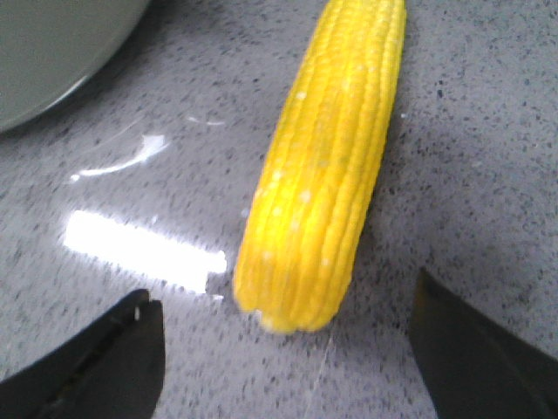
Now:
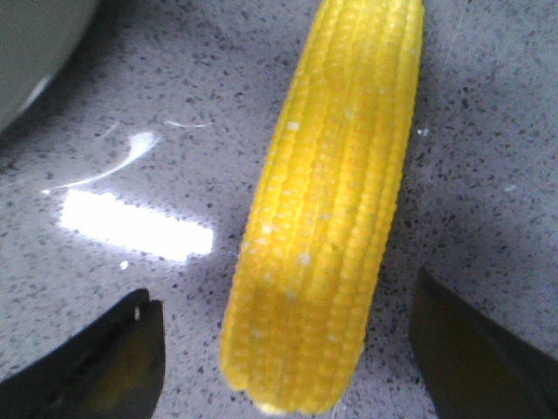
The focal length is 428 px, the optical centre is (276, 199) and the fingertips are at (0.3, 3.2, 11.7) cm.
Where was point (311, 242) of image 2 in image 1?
[311, 183]
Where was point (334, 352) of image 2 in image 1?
[327, 274]
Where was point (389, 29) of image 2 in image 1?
[377, 23]
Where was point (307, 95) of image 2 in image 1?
[312, 72]
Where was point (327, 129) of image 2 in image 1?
[327, 97]
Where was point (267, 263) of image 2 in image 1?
[276, 201]
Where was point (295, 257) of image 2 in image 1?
[298, 196]
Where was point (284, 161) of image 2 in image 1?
[292, 124]
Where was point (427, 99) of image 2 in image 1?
[409, 89]
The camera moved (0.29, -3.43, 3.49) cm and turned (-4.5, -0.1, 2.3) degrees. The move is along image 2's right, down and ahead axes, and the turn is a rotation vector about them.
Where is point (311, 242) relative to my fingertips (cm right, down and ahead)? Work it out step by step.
In image 1: (311, 183)
Lens distortion: small
With the camera's turn undone = (311, 183) rotated by (4.5, 0.1, -2.3) degrees = (311, 148)
Parallax in y = 148 - 242 = -94 px
Pixels from centre = 148 - 199 = -51 px
Depth = (focal length * move down - pixels from centre * move ahead) / parallax = (428 * (-3.43) - (-51) * 3.49) / (-94) = (-1468.04 - (-177.99)) / (-94) = -1290.05 / (-94) = 13.7 cm
Right of the camera = (x - centre x) * depth / focal length = (311 - 276) * 13.7 / 428 = 1.1 cm
Down from the camera = (y - centre y) * depth / focal length = (242 - 199) * 13.7 / 428 = 1.4 cm
From the fingertips = (right, down, depth) - fingertips = (1.1, 1.4, 13.7) - (0.3, 3.2, 11.7) = (0.8, -1.8, 2.0) cm
Would the fingertips close on that exact spot? no
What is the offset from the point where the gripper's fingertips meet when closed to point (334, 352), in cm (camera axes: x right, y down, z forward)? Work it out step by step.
In image 1: (327, 274)
Lens distortion: small
With the camera's turn undone = (327, 274) rotated by (4.5, 0.1, -2.3) degrees = (329, 238)
Parallax in y = 238 - 352 = -114 px
Pixels from centre = 238 - 199 = 39 px
Depth = (focal length * move down - pixels from centre * move ahead) / parallax = (428 * (-3.43) - 39 * 3.49) / (-114) = (-1468.04 - 136.11) / (-114) = -1604.15 / (-114) = 14.1 cm
Right of the camera = (x - centre x) * depth / focal length = (334 - 276) * 14.1 / 428 = 1.9 cm
Down from the camera = (y - centre y) * depth / focal length = (352 - 199) * 14.1 / 428 = 5.0 cm
From the fingertips = (right, down, depth) - fingertips = (1.9, 5.0, 14.1) - (0.3, 3.2, 11.7) = (1.6, 1.8, 2.4) cm
Would the fingertips close on that exact spot? no
